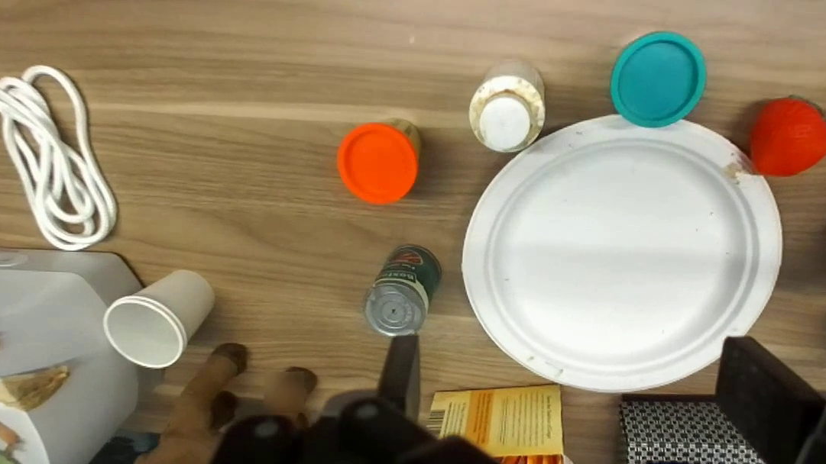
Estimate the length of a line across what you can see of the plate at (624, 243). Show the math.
Actual span ≈ 21.8 cm
Edges: (465, 241), (779, 267)
Apparent span = √((779 − 465)² + (267 − 241)²) = 315 px
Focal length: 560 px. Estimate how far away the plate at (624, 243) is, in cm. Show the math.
Depth = focal length × actual span ÷ apparent span = 560 × 21.8 ÷ 315 = 38.8 cm
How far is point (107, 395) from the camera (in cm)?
44.2
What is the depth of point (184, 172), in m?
0.435
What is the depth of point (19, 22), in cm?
39.9
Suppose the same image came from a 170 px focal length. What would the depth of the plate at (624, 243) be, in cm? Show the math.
Depth = focal length × actual span ÷ apparent span = 170 × 21.8 ÷ 315 = 11.8 cm
